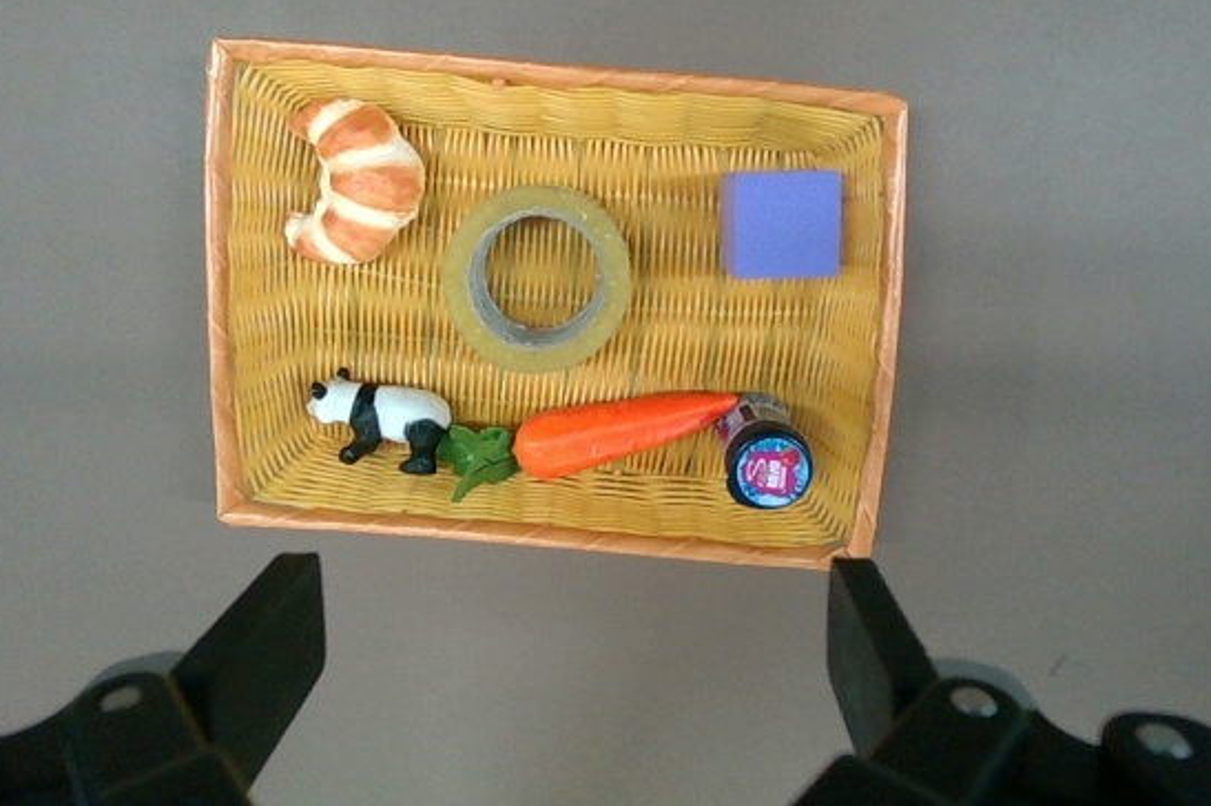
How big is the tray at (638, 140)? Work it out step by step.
Actual size ≈ 39.7 cm
Edges: (208, 279), (896, 331)
Size in the image = √((896 − 208)² + (331 − 279)²) = 690 px
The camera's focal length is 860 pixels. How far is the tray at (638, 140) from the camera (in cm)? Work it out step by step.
Distance from the camera = focal length × actual size ÷ size in the image = 860 × 39.7 ÷ 690 = 49.5 cm
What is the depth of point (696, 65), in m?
0.538
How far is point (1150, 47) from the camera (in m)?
0.540
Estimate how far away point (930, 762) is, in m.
0.095
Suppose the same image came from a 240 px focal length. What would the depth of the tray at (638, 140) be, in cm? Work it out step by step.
Distance from the camera = focal length × actual size ÷ size in the image = 240 × 39.7 ÷ 690 = 13.8 cm
